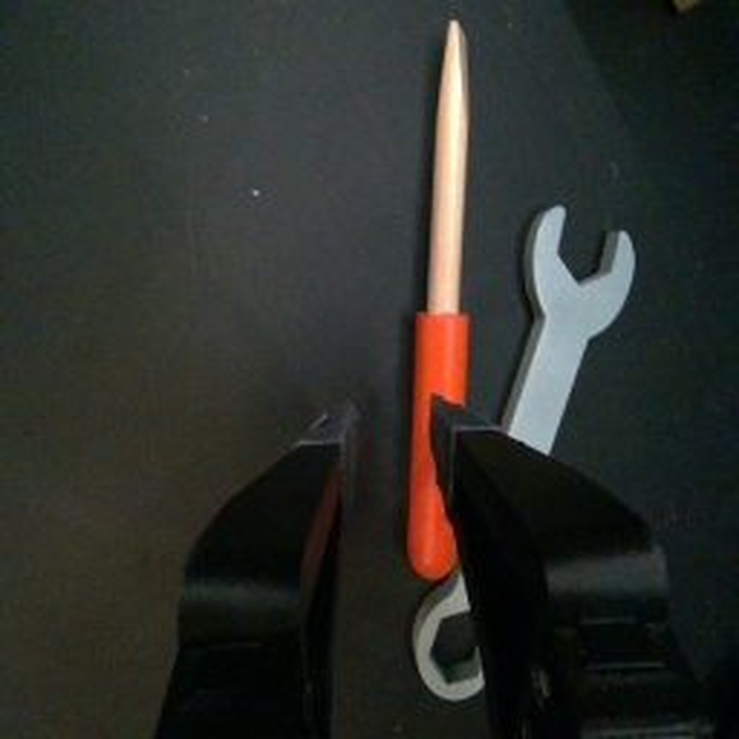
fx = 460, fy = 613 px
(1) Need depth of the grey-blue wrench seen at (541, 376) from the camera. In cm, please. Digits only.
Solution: 17.1
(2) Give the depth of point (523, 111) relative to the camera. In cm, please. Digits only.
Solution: 16.5
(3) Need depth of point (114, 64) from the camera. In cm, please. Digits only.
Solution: 14.0
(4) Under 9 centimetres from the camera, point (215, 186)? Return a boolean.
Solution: False
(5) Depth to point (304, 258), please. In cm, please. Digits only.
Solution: 15.4
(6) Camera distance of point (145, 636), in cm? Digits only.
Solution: 15.8
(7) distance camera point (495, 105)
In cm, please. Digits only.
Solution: 16.3
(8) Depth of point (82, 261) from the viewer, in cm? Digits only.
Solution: 14.4
